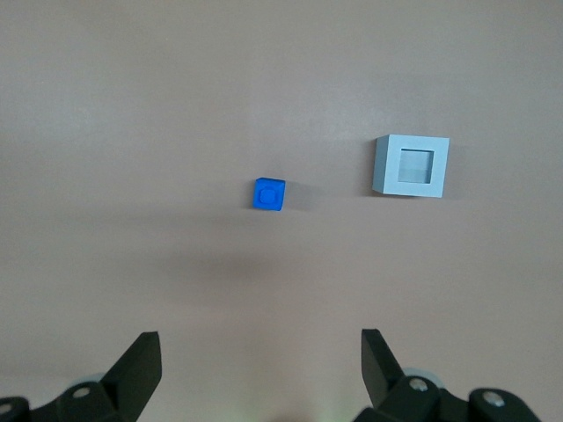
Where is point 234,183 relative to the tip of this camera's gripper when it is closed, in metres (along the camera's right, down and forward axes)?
(-0.081, -0.104, 0.452)

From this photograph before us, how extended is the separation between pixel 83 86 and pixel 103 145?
0.348 feet

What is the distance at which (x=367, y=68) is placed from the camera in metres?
0.572

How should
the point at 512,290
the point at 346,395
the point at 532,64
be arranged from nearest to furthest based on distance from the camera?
the point at 532,64, the point at 512,290, the point at 346,395

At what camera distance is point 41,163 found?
0.612 metres

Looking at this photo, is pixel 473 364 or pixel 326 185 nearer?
pixel 326 185

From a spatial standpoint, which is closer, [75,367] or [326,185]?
[326,185]

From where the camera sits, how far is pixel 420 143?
510 mm

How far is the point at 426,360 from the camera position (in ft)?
2.115

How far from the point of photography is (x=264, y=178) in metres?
0.582

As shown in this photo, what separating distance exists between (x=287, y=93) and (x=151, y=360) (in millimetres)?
526

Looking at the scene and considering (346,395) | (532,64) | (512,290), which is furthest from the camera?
(346,395)

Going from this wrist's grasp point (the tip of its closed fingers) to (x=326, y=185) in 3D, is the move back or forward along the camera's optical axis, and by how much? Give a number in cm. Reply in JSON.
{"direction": "forward", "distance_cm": 44.8}

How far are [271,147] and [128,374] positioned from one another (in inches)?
20.27

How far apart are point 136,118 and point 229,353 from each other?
0.471 metres

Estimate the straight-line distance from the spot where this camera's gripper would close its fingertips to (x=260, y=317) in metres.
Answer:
0.511

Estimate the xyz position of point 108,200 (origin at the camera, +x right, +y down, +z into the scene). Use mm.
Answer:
(-324, -20, 618)

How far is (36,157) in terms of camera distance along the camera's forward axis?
2.003 ft

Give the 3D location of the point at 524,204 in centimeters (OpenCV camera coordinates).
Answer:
(42.5, -1.3, 59.7)

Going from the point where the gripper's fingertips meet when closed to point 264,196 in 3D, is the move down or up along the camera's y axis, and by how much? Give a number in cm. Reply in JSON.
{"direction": "up", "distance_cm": 7.7}

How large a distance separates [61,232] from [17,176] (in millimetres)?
128

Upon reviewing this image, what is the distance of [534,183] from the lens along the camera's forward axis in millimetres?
591

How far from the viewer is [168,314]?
25.44 inches

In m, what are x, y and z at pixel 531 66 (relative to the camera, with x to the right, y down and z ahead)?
(0.413, -0.244, 0.564)

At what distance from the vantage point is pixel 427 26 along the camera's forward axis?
1.835 feet

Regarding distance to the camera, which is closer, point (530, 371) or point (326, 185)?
point (326, 185)

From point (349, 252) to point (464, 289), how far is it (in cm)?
22.6
